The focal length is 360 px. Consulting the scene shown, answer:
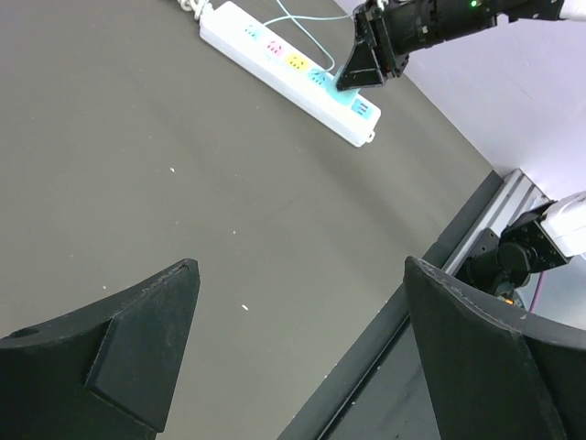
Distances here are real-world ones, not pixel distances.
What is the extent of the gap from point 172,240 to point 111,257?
2.50 inches

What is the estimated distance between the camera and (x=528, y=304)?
1.908 feet

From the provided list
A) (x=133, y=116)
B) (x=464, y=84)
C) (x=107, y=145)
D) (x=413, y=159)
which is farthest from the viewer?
(x=464, y=84)

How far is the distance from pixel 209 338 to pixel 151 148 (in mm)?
238

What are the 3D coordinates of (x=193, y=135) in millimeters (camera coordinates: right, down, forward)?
(-136, -111, 466)

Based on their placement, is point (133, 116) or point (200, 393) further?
point (133, 116)

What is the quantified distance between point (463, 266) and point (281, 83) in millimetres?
390

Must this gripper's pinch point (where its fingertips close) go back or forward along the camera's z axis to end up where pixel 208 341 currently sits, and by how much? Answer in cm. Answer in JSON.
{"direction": "forward", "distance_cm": 22.0}

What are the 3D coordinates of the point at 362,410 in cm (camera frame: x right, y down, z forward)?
(7.2, 21.2, 39.8)

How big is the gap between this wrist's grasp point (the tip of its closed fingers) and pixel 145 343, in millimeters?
68

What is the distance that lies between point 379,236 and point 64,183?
39.7cm

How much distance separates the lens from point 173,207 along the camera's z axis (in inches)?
16.33

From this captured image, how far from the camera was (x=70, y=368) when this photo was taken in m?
0.069

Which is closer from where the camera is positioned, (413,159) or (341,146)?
(341,146)

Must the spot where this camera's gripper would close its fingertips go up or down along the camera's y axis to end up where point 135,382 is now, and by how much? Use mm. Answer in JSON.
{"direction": "down", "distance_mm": 24}

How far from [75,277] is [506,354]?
37.9 centimetres

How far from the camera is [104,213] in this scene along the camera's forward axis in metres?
0.383

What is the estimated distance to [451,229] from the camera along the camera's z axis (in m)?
0.584

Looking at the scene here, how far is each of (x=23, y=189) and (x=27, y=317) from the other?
132 mm

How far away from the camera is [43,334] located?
0.074 meters

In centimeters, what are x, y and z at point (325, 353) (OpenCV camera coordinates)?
(3.2, 15.3, 41.2)

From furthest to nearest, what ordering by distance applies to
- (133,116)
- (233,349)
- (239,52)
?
1. (239,52)
2. (133,116)
3. (233,349)

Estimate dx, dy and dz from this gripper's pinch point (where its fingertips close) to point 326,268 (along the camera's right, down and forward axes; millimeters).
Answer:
(36, 42, 310)

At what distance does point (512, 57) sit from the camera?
63.1 centimetres

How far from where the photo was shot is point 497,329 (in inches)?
2.99

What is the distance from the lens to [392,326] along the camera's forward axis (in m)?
0.468

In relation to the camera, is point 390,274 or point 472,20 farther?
point 390,274
